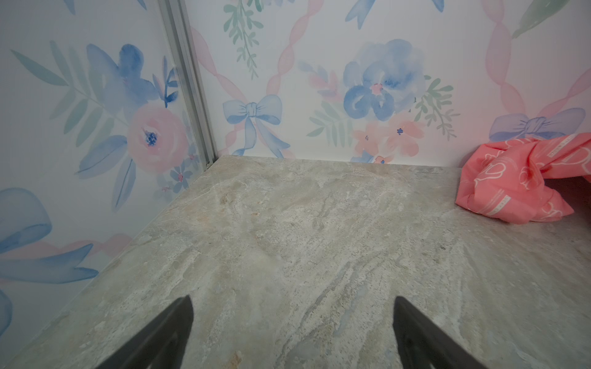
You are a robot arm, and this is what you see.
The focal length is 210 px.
the surface at x=130, y=45/the surface at x=61, y=339 farther from lens: The surface at x=130, y=45
estimated depth of the surface at x=397, y=264: 24.4 centimeters
direct distance the surface at x=52, y=238–the surface at x=61, y=339: 11.9 centimeters
Distance (the surface at x=397, y=264, the surface at x=130, y=45): 49.1 centimeters
the surface at x=243, y=170 camera depth: 44.0 centimeters
the surface at x=52, y=238 depth: 24.8 centimeters
